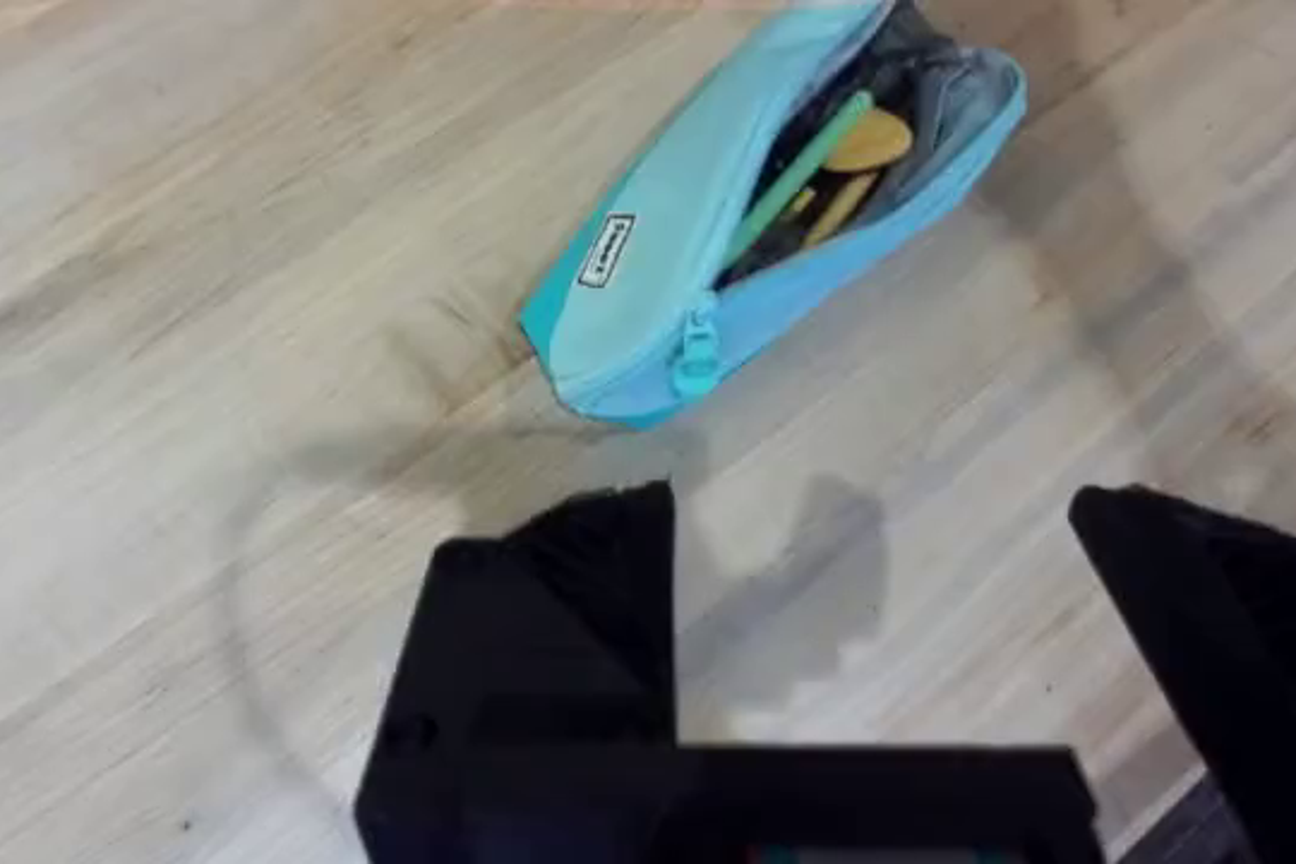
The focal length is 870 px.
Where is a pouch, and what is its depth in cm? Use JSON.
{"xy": [644, 325], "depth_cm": 32.2}
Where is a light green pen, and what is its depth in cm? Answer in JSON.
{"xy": [810, 159], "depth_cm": 37.4}
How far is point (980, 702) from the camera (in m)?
0.416
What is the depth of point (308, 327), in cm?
36.9
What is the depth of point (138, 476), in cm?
35.3
